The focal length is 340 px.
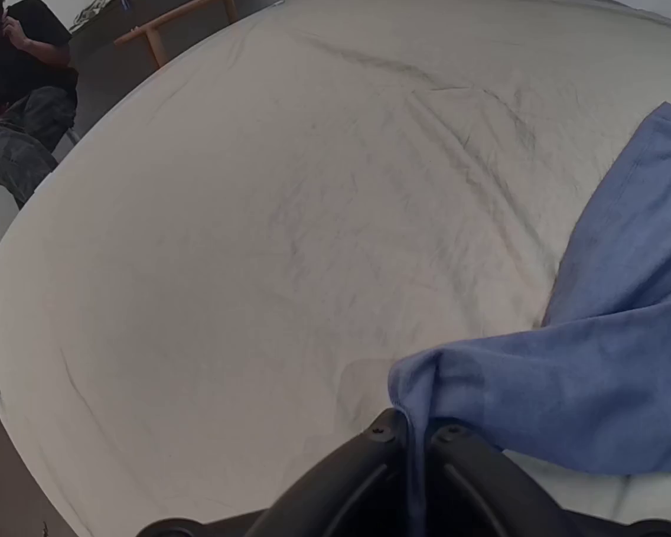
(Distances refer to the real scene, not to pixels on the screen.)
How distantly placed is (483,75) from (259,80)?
307mm

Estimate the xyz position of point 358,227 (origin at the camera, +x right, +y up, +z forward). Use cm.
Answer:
(1.5, 2.8, 22.6)

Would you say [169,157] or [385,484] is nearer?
[385,484]

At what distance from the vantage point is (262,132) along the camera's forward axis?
1.098 ft

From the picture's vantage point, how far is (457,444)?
0.079m

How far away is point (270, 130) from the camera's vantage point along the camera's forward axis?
332 mm

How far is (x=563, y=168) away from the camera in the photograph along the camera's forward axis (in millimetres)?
216

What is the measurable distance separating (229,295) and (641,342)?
0.241m

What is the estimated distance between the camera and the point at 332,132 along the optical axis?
30.3cm

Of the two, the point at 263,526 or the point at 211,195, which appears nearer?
the point at 263,526

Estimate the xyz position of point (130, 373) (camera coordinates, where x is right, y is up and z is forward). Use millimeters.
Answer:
(-147, -70, 205)

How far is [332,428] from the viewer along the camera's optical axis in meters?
0.157

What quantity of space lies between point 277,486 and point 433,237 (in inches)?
6.74

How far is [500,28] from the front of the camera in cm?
43.1

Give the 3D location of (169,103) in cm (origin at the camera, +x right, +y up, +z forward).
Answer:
(-28.6, 26.1, 47.7)

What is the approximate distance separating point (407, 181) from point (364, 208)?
0.041 meters

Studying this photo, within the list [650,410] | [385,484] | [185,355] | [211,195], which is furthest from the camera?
[211,195]

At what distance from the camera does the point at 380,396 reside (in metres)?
0.159

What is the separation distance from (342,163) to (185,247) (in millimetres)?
145

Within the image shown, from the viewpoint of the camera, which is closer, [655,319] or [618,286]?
[655,319]

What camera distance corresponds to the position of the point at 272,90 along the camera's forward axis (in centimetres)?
39.9

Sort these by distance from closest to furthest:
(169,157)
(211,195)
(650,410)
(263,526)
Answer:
(263,526)
(650,410)
(211,195)
(169,157)

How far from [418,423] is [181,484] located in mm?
149
